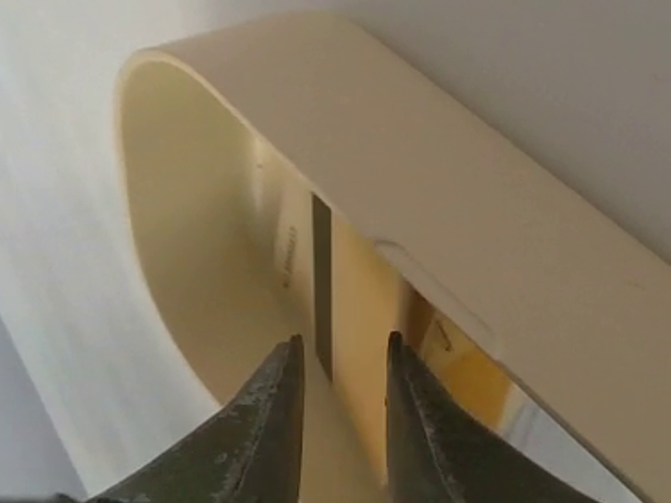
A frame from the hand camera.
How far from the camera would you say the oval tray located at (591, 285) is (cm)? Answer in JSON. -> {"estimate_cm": 11.6}
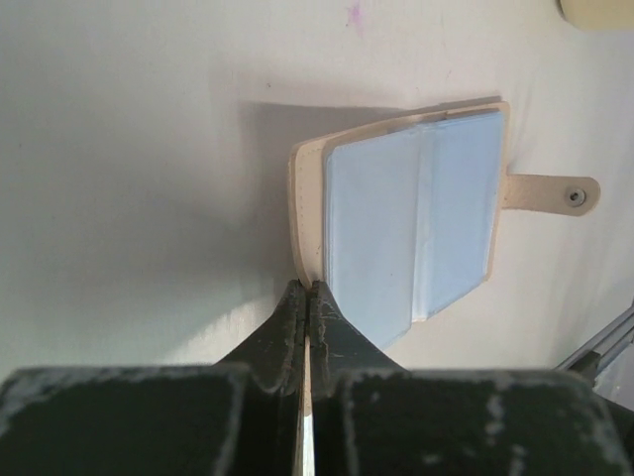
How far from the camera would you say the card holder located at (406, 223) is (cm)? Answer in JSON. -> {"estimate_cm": 18.3}
